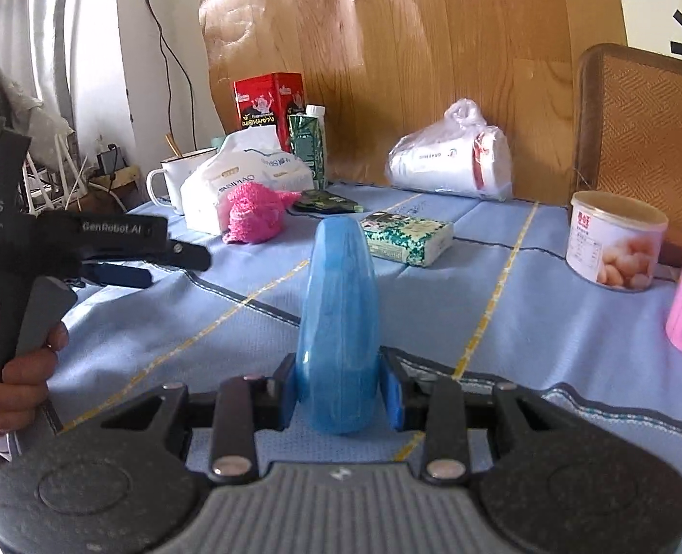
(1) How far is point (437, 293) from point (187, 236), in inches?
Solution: The 3D distance between point (437, 293) and point (187, 236) comes to 11.6 inches.
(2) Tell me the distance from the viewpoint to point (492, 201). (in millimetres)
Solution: The camera sees point (492, 201) at a depth of 403 millimetres.
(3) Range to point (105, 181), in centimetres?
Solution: The depth of point (105, 181) is 64.6 centimetres.
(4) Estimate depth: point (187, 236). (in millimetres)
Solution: Relative to the camera, point (187, 236) sits at a depth of 392 millimetres.
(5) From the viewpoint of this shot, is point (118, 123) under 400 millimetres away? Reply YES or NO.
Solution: NO
